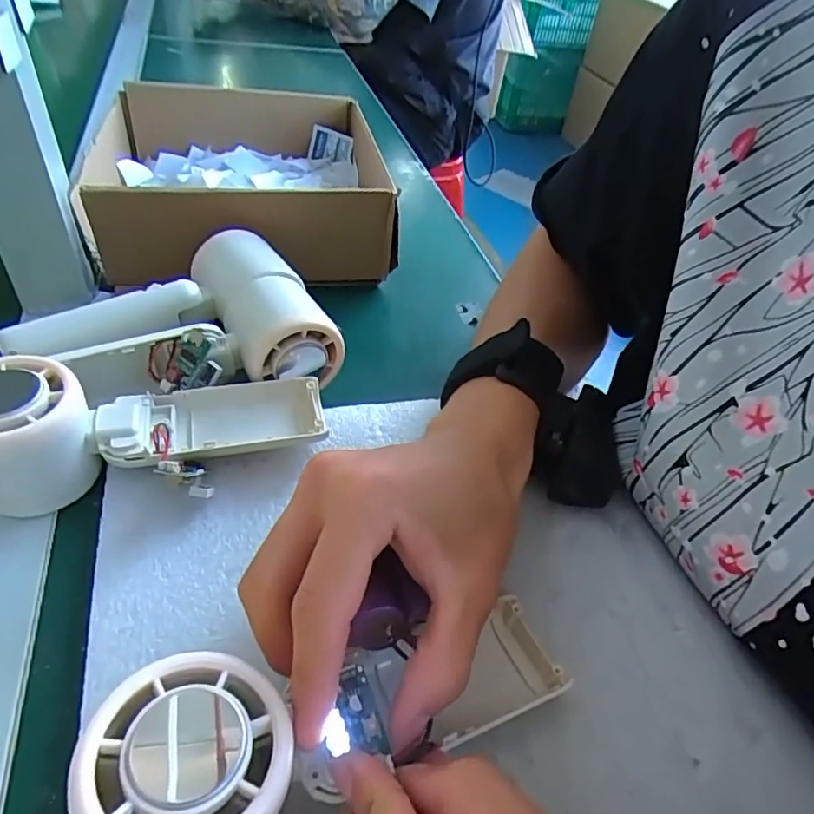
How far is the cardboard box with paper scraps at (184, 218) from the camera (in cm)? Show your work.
Edge pixels: (72, 197), (398, 195)
Actual size: about 26.7 cm
Apparent size = sqrt((398 - 72)^2 + (197 - 195)^2) = 326 px
Focal length: about 570 px
Depth = focal length * actual size / apparent size = 570 * 26.7 / 326 = 46.7 cm
